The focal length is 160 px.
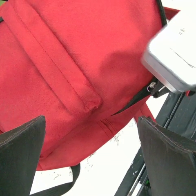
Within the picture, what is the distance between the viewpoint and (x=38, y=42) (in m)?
0.257

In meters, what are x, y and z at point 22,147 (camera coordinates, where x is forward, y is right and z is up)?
(0.102, -0.049, -0.032)

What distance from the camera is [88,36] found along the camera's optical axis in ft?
0.861

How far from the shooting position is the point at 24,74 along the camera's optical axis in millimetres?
269

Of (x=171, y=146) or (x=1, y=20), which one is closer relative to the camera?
(x=171, y=146)

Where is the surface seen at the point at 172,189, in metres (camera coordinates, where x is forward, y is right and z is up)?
(0.081, 0.038, -0.047)

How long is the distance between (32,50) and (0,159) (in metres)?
0.213

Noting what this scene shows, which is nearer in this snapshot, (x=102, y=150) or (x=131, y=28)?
(x=131, y=28)

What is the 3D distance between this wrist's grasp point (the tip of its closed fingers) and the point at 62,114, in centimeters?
12.1

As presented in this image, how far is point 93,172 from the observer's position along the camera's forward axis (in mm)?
378

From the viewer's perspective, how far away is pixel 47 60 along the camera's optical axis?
0.838 ft

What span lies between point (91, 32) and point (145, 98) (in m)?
0.149

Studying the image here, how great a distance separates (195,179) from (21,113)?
0.274 meters

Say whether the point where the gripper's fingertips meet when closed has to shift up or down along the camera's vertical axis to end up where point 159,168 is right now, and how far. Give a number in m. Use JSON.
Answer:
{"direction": "down", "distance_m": 0.023}

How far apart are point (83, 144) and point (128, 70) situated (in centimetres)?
17.7

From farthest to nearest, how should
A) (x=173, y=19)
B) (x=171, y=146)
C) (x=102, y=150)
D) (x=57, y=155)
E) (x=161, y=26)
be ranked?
(x=102, y=150) > (x=57, y=155) > (x=161, y=26) > (x=173, y=19) > (x=171, y=146)

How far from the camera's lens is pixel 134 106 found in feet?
0.977

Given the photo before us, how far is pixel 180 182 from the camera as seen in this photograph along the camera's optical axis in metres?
0.072

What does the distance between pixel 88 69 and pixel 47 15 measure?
0.374 ft

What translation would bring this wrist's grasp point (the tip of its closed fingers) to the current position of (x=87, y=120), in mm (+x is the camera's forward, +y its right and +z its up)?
(133, -13, -19)

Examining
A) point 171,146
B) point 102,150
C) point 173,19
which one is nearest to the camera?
point 171,146

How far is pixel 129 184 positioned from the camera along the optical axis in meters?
0.382

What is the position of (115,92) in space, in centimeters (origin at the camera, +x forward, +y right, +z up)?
(27.2, 2.9, 0.9)

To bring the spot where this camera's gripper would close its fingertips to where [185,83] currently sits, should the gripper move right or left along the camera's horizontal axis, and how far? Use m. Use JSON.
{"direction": "right", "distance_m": 0.061}

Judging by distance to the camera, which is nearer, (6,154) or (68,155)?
(6,154)

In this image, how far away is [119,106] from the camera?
11.25 inches

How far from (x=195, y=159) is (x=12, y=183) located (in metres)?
0.095
